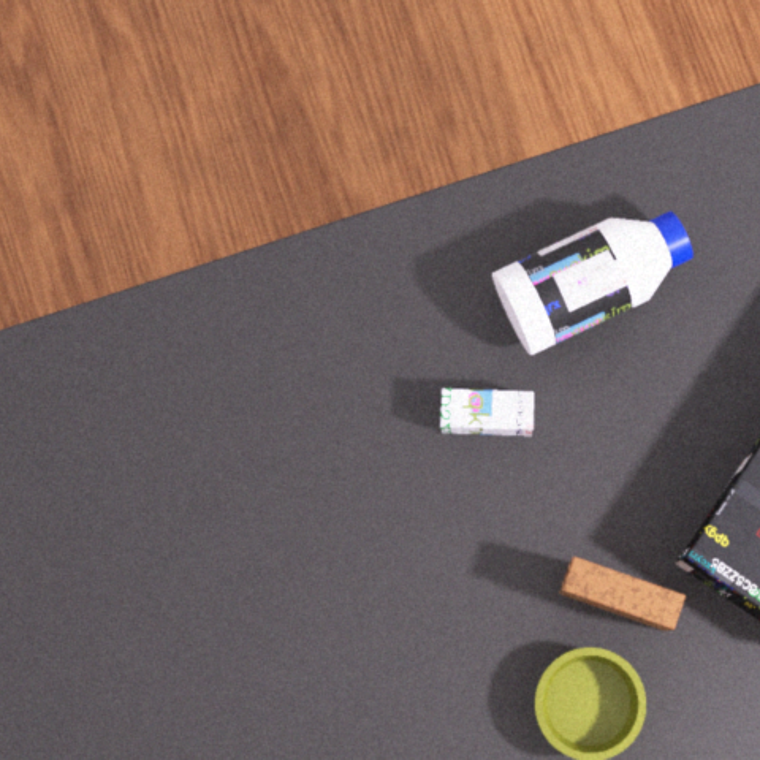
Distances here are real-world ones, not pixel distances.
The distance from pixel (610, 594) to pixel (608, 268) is 0.179 m.
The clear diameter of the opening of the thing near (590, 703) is 0.052 m.
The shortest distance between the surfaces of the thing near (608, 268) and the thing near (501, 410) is 0.022 m.
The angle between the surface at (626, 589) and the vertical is 90°.
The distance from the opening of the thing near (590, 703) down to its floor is 0.022 m.
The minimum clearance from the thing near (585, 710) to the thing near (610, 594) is 0.022 m.
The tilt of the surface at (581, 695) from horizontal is 0°.
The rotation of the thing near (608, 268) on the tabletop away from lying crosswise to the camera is 25°.
